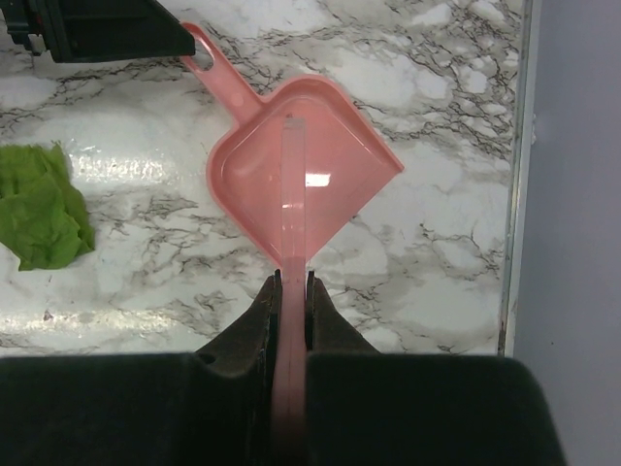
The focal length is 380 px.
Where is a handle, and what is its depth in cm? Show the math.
Position in the image: (223, 80)
Edges: (203, 83), (228, 61)
Apparent span = √((228 − 203)² + (83 − 61)²) = 33 px
Actual span ≈ 2.6 cm
Depth = focal length × actual span / apparent span = 380 × 2.6 / 33 = 29.9 cm
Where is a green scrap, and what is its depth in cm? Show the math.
Position in the image: (46, 230)
Edges: (45, 148), (47, 269)
Apparent span = √((47 − 45)² + (269 − 148)²) = 121 px
Actual span ≈ 9.8 cm
Depth = focal length × actual span / apparent span = 380 × 9.8 / 121 = 30.8 cm
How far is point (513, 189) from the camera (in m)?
0.375
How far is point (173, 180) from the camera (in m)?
0.324
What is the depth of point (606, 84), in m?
0.331
